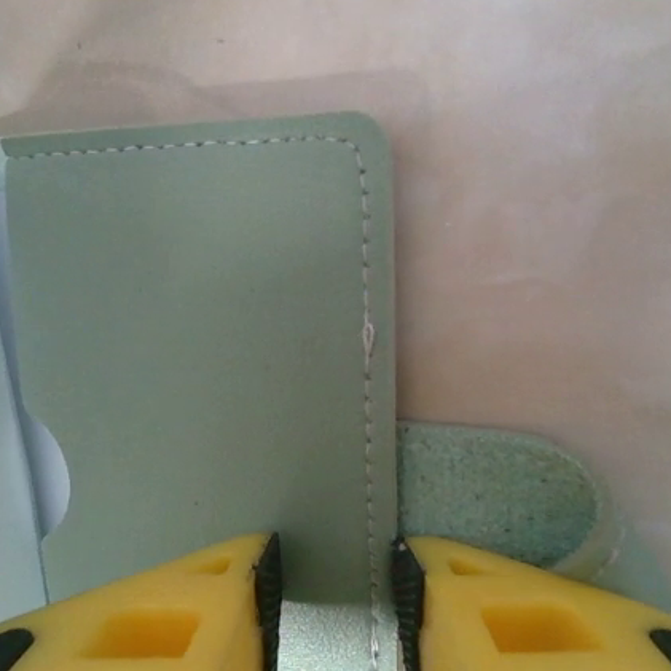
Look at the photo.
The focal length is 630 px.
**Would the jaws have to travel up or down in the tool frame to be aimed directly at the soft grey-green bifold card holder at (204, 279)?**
Up.

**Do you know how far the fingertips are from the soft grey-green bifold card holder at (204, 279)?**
About 4.7 centimeters.

